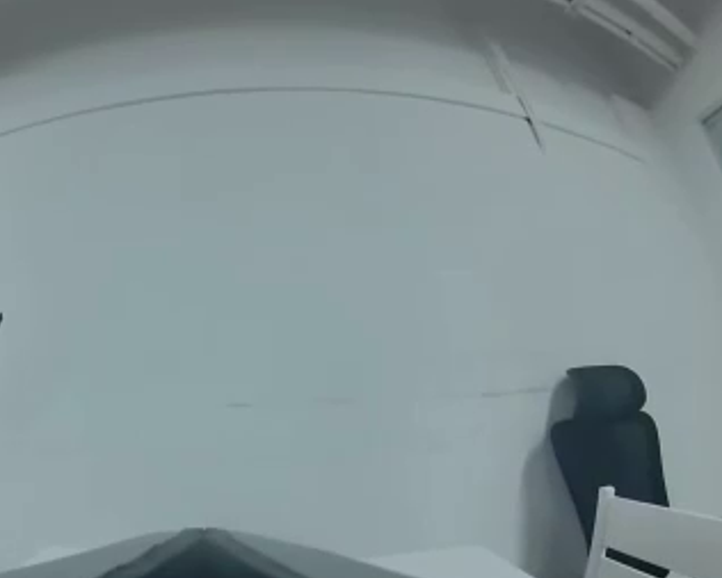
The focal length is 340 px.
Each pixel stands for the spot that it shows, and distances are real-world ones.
distance the spot at <225, 97> and the spot at <202, 410> Approximately 108.7 centimeters.
What's the distance to the spot at <263, 432> from the camera position? Approximately 80.0 centimeters.
From this vantage point, how far off is the spot at <151, 170>? Approximately 96.6 centimeters.
camera to the spot at <348, 540> distance pls Approximately 77.4 centimeters.
Camera-to-spot at <44, 302> range? Approximately 72.7 centimeters.
Is the distance from the camera to the spot at <202, 410> greater than the distance to the spot at <225, 97>? No.
Tell me how far into the scene the spot at <394, 245> sits, measured from the camera. Approximately 108.4 centimeters.
Now find how far the spot at <263, 432> is from the spot at <151, 170>. Approximately 89.3 centimeters.
